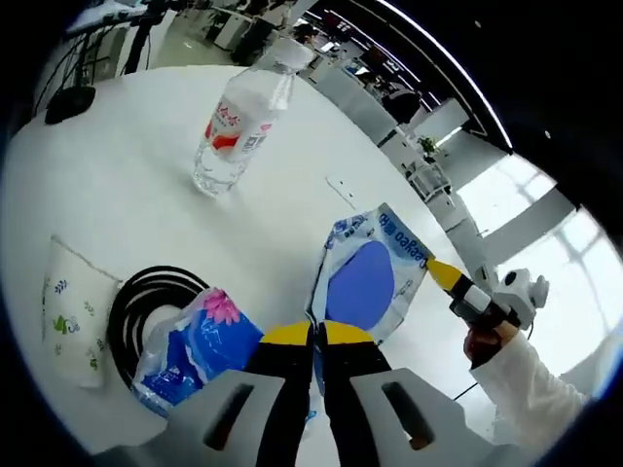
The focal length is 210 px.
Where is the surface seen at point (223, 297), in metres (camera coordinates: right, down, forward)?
(-0.072, 0.050, 0.141)

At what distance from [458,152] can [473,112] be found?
1281 mm

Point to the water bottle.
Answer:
(238,117)

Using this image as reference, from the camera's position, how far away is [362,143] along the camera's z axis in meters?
0.711

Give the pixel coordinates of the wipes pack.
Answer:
[365,283]

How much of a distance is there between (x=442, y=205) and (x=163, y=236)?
11.335ft

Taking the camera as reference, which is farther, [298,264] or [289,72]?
[298,264]

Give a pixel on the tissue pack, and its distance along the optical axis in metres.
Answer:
(195, 345), 0.092 metres

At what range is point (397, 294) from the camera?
209 mm

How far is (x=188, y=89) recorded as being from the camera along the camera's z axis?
25.7 cm

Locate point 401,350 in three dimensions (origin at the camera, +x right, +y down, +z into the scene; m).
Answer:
(0.138, 0.196, 0.278)

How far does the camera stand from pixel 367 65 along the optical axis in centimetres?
226.4

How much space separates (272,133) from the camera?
1.147ft

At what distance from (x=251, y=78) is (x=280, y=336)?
0.176 metres

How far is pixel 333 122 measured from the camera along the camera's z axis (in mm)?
631

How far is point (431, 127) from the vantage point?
4291 mm

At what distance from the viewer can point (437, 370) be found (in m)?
0.317

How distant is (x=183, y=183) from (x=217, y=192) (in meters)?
0.043

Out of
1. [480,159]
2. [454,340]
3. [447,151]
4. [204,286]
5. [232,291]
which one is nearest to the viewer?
[204,286]

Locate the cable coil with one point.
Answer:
(147, 305)
